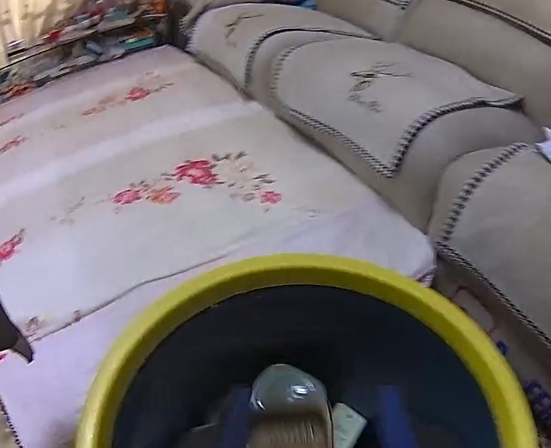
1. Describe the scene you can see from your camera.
You are looking at an indoor seating area with a round, dark container in the foreground and some items inside it. Behind it is a broad surface covered with a pale cloth, next to a cushioned sofa with fabric covers. More assorted items sit in the far background on the left.
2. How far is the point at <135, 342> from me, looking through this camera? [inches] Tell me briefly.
7.6 inches, roughly.
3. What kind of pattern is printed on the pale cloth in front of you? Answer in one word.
Floral
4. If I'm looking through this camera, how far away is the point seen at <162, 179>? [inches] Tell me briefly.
The depth is 43.6 inches.
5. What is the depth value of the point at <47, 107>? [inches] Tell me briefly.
The depth is 62.1 inches.
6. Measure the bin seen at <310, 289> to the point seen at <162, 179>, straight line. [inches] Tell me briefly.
It comes to 37.4 inches.
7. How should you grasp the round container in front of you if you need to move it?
Grip it firmly by the rim.
